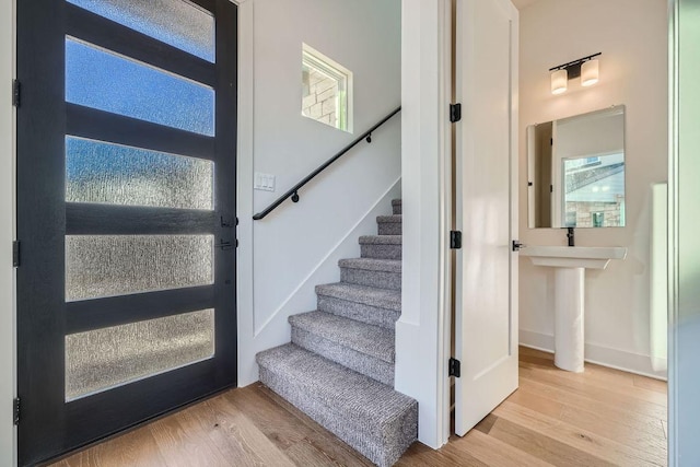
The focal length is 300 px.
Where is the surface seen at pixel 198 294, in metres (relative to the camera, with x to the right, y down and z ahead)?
(-0.88, 0.36, 1.72)

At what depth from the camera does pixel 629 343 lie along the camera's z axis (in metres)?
2.15

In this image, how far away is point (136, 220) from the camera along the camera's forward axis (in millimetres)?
1509

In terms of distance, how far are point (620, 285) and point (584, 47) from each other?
188cm

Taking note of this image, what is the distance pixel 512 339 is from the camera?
1845 mm

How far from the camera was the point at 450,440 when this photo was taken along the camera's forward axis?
1.42 metres

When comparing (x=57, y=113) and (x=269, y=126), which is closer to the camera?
(x=57, y=113)

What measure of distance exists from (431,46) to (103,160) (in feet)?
5.42

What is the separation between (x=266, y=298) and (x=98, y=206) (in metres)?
1.04

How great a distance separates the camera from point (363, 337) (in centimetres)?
172

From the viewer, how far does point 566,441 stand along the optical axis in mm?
1393

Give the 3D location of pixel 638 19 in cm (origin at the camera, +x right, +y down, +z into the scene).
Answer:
(206, -153, 212)

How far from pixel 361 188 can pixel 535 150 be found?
61.5 inches

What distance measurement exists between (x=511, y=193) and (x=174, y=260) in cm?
202

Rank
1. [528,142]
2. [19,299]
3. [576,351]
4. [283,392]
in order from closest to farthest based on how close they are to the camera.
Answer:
1. [19,299]
2. [283,392]
3. [576,351]
4. [528,142]

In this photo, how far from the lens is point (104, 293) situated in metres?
1.43

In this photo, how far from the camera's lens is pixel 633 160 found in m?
2.17

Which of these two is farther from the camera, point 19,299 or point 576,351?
point 576,351

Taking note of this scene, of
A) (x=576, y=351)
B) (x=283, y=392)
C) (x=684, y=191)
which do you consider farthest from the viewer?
(x=576, y=351)

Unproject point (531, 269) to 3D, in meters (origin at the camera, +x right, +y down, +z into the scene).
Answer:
(1.60, 0.32, 2.62)

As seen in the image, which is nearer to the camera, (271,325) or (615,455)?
(615,455)

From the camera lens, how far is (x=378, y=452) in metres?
1.25

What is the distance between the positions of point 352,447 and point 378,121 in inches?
106
